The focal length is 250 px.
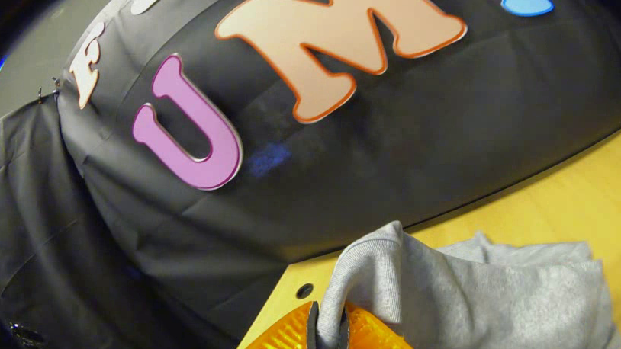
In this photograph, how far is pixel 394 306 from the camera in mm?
104

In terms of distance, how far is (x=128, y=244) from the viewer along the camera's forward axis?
543mm

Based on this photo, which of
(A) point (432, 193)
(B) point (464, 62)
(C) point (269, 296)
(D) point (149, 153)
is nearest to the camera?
(B) point (464, 62)

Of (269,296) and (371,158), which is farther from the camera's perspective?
(269,296)

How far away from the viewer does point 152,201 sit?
53.7cm

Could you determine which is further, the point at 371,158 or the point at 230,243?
the point at 230,243

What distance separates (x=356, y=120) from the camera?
42.2 centimetres

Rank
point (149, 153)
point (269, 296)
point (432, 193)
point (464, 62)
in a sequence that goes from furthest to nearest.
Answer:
1. point (269, 296)
2. point (149, 153)
3. point (432, 193)
4. point (464, 62)

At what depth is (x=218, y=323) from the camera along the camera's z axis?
2.093 feet

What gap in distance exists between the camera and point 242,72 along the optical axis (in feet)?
1.406

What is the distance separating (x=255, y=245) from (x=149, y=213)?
31.1 centimetres

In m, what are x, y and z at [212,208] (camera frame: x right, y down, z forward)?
(-0.235, 0.086, 0.546)

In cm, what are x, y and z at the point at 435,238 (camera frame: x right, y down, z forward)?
(24.1, 13.7, 41.4)

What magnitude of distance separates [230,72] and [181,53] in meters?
0.141

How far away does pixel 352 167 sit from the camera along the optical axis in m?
0.457

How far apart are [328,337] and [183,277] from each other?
669 mm

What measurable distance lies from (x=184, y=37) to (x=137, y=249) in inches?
24.81

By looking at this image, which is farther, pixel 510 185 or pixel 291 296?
pixel 291 296

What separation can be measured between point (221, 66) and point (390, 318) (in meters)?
0.517

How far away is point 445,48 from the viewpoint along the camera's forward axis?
326 millimetres

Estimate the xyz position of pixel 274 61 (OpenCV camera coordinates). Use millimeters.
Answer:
(-69, -238, 406)

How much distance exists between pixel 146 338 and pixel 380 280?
79.3 cm

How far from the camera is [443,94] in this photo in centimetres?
35.7
